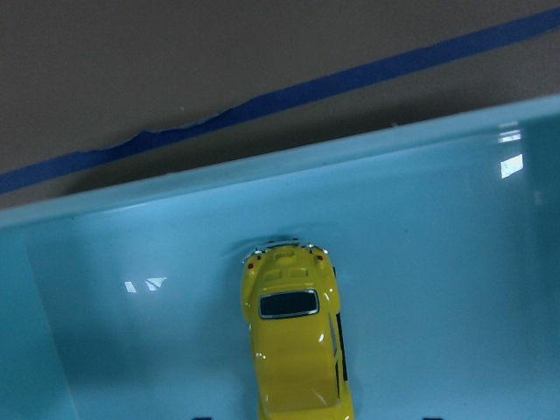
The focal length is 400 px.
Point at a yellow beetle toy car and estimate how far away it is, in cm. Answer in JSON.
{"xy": [290, 301], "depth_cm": 17.8}
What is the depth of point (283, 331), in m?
0.178
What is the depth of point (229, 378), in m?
0.223
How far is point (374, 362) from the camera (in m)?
0.216
